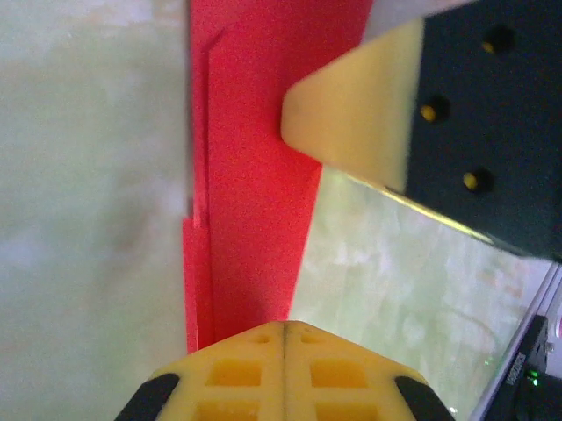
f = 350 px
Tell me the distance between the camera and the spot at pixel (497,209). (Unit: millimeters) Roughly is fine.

71 mm.

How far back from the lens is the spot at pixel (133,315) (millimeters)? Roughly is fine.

75 mm.

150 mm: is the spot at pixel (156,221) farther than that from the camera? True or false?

False.

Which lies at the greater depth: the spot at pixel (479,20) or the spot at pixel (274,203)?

The spot at pixel (274,203).

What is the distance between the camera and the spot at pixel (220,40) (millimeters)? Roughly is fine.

83 mm.

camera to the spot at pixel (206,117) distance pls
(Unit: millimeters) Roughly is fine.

83 mm.

